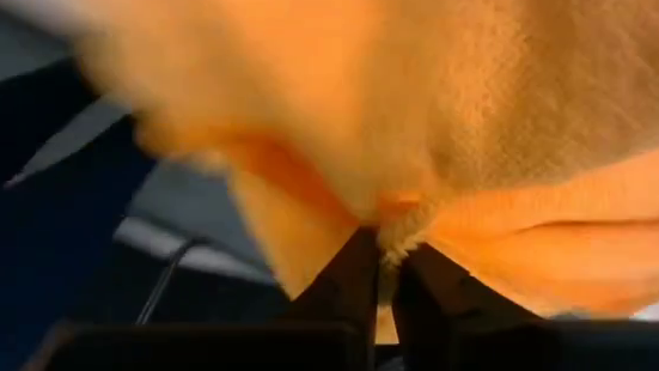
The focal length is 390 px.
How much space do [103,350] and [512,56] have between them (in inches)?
4.83

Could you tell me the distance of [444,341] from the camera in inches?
2.41

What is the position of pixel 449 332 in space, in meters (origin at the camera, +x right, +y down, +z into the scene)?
(0.018, 0.022, 0.059)

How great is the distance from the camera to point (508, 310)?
6.0 centimetres

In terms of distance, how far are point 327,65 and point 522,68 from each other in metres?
0.062

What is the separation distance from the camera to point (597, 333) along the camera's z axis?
0.034m

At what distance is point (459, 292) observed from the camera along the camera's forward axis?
0.067 metres

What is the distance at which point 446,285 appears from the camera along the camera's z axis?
6.9 cm

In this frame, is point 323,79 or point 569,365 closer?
point 569,365

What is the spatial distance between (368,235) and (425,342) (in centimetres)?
3.2

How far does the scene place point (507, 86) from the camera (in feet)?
0.387

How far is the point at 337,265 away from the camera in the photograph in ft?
0.259

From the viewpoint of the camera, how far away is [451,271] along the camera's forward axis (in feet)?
0.248

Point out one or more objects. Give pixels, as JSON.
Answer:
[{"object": "orange towel", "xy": [385, 214]}]

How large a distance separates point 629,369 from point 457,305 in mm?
29

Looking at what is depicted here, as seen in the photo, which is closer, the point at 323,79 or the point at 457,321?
the point at 457,321

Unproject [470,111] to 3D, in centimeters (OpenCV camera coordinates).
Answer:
(4.4, -2.3, 12.0)

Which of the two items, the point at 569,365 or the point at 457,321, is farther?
the point at 457,321
